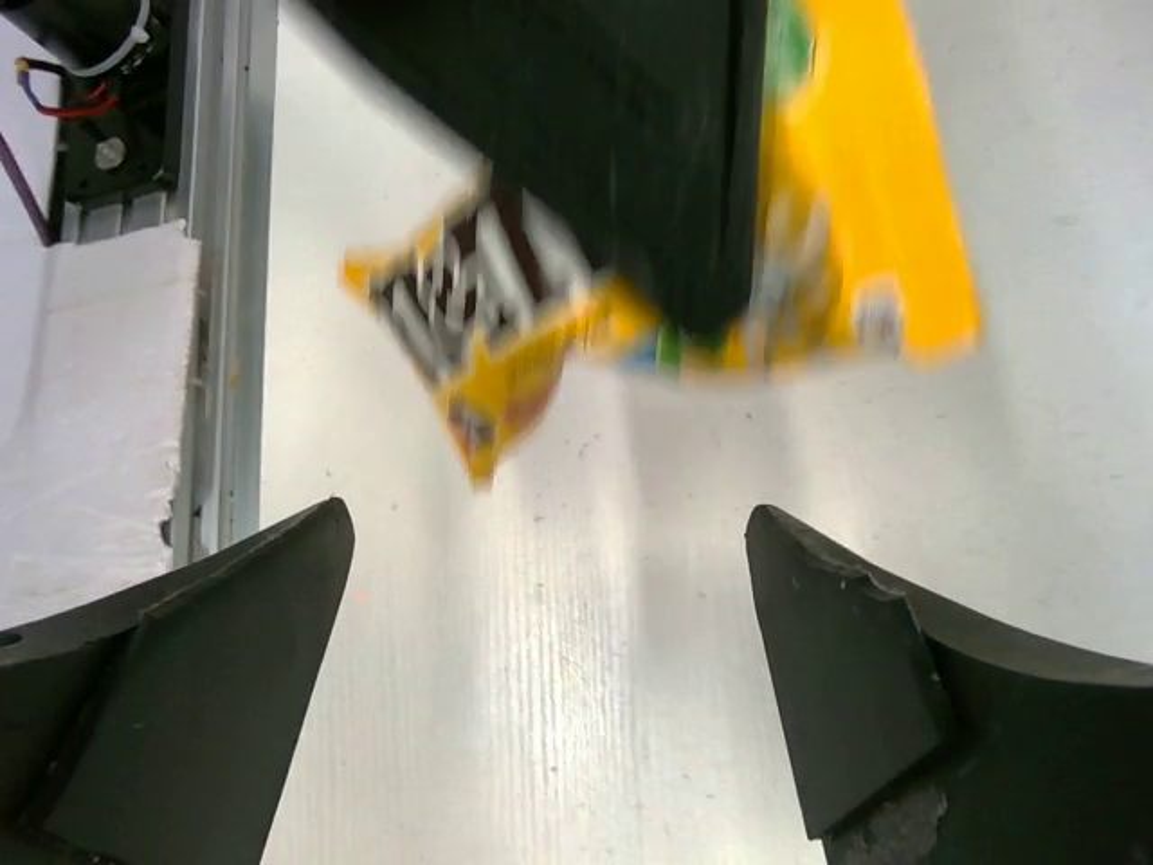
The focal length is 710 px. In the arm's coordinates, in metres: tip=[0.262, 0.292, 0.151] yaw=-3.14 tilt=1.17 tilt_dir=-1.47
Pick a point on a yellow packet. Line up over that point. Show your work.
Yellow packet: pixel (490, 296)
Spot straight below the gripper: (636, 575)
Offset right in the picture ≈ -0.003 m
Offset up in the picture ≈ 0.037 m
Picture right, in the arm's axes = (cos(yaw), sin(yaw)) = (cos(-3.14), sin(-3.14)) = (-1.000, -0.002)
Picture up, in the arm's axes = (-sin(yaw), cos(yaw)) = (0.002, -1.000)
Move = offset right * picture right + offset up * picture up = -0.003 * (-1.000, -0.002) + 0.037 * (0.002, -1.000) = (0.003, -0.037) m
New position = tip + move = (0.262, 0.292) + (0.003, -0.037) = (0.265, 0.255) m
Distance to move = sqrt(0.003^2 + (-0.037)^2) = 0.037 m
Lined up already (within 0.02 m)? 0.037 >= 0.02, so no
